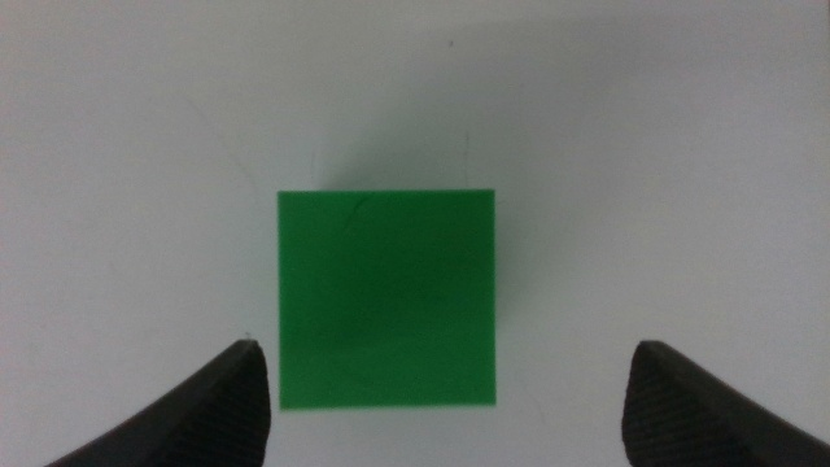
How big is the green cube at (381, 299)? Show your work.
True size: about 5.0 cm
Opposite edges: (280, 300), (494, 298)
Size in pixels = sqrt((494 - 280)^2 + (300 - 298)^2) = 214 px
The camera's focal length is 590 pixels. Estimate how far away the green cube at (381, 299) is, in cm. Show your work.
Distance from the camera = focal length * true size / size in pixels = 590 * 5.0 / 214 = 13.8 cm
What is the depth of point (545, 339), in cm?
18.5
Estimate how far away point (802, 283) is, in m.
0.187
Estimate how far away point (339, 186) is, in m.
0.181
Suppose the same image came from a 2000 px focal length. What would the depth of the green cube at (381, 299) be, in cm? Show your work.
Distance from the camera = focal length * true size / size in pixels = 2000 * 5.0 / 214 = 46.7 cm
